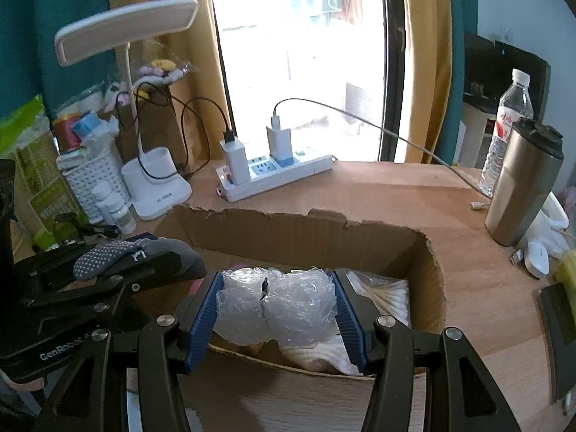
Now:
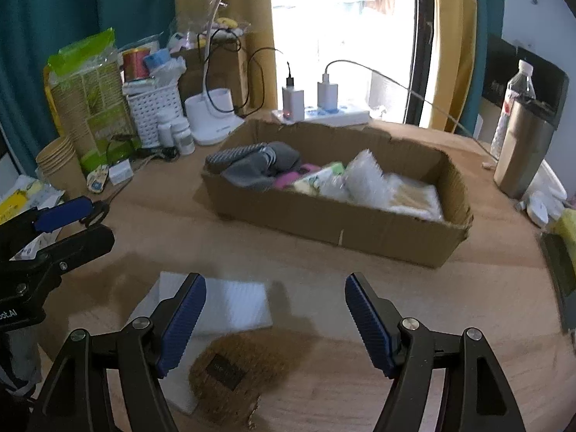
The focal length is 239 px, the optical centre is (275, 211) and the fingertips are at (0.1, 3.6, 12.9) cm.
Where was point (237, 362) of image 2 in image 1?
out of view
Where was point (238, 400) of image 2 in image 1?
out of view
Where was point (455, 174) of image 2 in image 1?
[431, 263]
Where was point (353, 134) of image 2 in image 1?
[295, 220]
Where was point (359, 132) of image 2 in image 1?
[304, 218]
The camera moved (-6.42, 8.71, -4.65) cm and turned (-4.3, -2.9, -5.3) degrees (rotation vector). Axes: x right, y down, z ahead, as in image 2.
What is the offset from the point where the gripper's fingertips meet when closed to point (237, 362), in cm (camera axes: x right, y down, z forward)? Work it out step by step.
In image 1: out of view, so can't triangulate
Depth by eye ≈ 13.5 cm
Right of the camera ≈ -2.5 cm
Down from the camera ≈ 10.1 cm
Offset = (right, down, depth) − fingertips = (-2.5, 10.1, 13.5) − (0.1, 3.6, 12.9) = (-2.6, 6.5, 0.6) cm
Between the fingers? no
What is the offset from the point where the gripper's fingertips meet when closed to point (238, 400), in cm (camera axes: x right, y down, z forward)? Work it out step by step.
In image 1: out of view, so can't triangulate
Depth by eye ≈ 12.1 cm
Right of the camera ≈ -2.4 cm
Down from the camera ≈ 12.5 cm
Offset = (right, down, depth) − fingertips = (-2.4, 12.5, 12.1) − (0.1, 3.6, 12.9) = (-2.5, 8.9, -0.8) cm
Between the fingers? no
